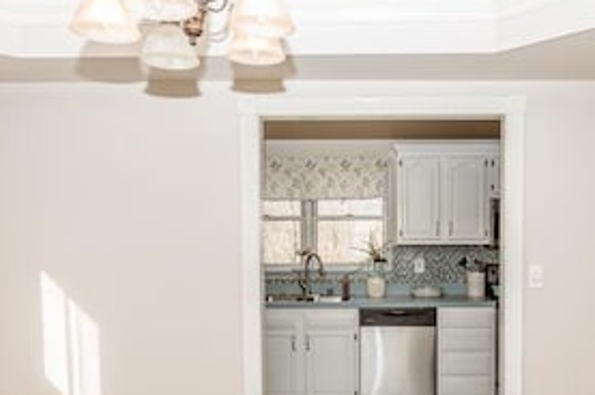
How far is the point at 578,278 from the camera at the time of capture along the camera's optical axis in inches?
139

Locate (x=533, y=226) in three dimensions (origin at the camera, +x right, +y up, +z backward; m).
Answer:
(1.20, -0.15, -3.58)

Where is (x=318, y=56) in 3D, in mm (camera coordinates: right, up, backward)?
(105, 602, -3233)

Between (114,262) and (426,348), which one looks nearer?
(114,262)

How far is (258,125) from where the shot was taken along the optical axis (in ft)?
12.4

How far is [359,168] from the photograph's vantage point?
6.78 meters

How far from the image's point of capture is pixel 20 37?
334 cm

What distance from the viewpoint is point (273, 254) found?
6.83 metres

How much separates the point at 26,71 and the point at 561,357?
9.64 feet

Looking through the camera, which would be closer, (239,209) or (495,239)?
(239,209)

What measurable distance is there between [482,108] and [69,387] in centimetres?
253

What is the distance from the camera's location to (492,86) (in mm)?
3631

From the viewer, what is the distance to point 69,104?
3863mm

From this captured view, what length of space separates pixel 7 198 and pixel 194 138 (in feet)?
3.27

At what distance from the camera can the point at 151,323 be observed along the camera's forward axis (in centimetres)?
379

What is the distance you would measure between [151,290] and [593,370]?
7.53ft

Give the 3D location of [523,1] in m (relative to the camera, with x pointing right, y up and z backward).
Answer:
(0.92, 0.79, -2.96)

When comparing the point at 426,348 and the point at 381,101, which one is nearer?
the point at 381,101

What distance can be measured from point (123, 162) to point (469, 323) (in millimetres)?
3301

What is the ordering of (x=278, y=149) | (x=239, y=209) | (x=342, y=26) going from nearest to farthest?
(x=342, y=26)
(x=239, y=209)
(x=278, y=149)

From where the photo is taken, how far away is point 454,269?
6643 mm

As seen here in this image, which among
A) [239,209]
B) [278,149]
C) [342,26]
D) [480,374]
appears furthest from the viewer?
[278,149]

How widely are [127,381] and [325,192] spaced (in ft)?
11.1
